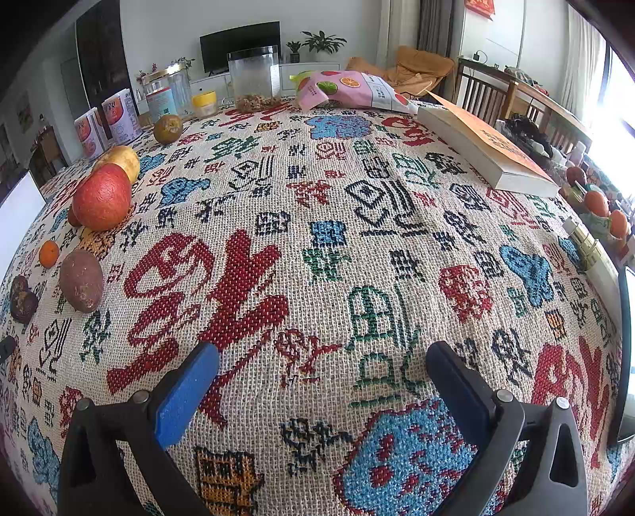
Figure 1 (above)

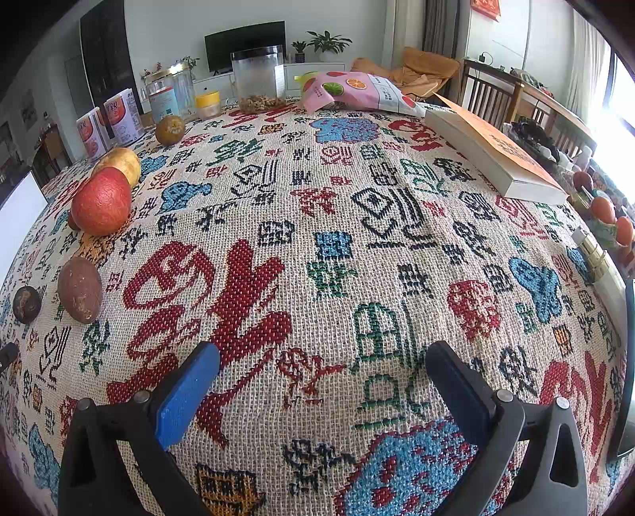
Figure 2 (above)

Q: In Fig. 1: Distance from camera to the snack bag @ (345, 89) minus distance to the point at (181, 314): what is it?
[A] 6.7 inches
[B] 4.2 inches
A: [A] 6.7 inches
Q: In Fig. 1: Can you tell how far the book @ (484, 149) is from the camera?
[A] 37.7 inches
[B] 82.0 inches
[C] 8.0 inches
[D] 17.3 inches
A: [C] 8.0 inches
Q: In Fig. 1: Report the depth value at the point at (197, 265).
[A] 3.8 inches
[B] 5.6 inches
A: [B] 5.6 inches
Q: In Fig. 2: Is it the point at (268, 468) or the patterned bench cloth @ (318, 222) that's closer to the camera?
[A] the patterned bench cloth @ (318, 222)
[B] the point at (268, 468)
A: [B] the point at (268, 468)
